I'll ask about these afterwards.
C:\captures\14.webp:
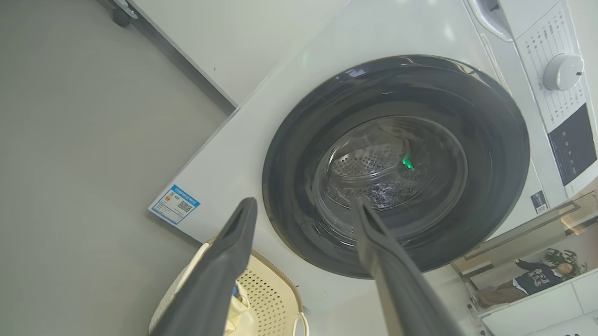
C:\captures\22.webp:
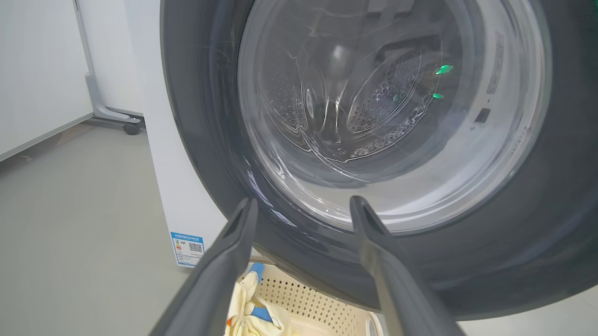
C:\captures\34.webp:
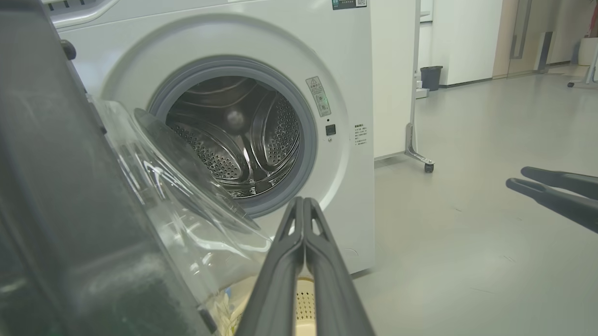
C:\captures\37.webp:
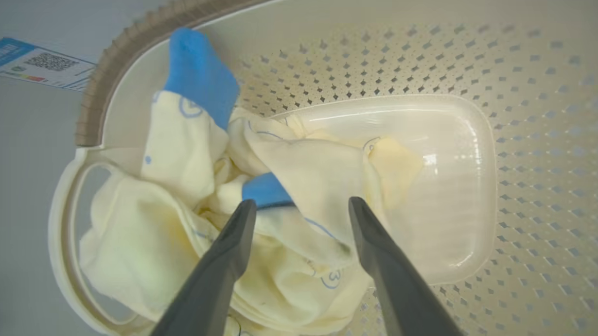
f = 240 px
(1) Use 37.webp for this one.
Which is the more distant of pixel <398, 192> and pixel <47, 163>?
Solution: Pixel <47, 163>
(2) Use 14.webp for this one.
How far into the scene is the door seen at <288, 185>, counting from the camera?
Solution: Approx. 17.3 inches
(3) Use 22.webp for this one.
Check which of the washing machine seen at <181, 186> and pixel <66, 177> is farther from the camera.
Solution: Pixel <66, 177>
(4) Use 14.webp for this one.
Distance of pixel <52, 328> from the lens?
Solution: Approx. 12.8 inches
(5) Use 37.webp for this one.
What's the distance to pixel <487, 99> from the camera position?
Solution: Approx. 6.9 inches
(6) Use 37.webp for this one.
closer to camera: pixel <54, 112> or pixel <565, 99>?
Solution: Pixel <565, 99>
